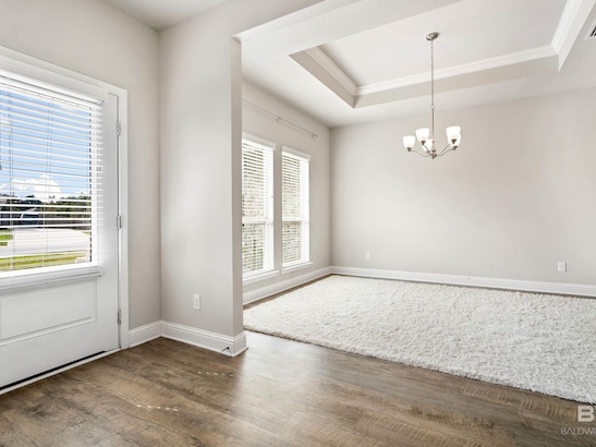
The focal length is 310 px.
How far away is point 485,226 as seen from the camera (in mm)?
4770

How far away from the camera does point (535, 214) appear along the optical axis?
446 centimetres

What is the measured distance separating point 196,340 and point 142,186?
1.46 m

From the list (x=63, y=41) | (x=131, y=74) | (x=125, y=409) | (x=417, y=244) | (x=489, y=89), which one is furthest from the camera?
(x=417, y=244)

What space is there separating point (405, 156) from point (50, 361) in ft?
17.2

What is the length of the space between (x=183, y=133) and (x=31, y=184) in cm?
118

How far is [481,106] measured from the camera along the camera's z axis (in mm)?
4743

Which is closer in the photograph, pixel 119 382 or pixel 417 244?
pixel 119 382

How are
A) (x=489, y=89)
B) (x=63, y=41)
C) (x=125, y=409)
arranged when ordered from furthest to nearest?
1. (x=489, y=89)
2. (x=63, y=41)
3. (x=125, y=409)

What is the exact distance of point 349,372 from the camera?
2.24 meters

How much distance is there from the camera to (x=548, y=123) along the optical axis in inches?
171

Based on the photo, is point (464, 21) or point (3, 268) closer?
point (3, 268)

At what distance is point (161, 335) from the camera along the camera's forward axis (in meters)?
2.94

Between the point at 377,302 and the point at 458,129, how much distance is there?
2265 millimetres

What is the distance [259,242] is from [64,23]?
2.97 metres

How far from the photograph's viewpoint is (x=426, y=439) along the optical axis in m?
1.54

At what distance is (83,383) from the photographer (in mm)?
2109

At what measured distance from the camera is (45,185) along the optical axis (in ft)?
7.11

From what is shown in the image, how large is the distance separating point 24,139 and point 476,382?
3.46 m

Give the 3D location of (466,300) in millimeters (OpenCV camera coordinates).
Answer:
(2181, 990, 3939)

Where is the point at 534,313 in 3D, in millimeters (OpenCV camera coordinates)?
(2629, 998, 3384)

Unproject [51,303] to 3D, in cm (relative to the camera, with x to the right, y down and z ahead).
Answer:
(-177, 58, 224)
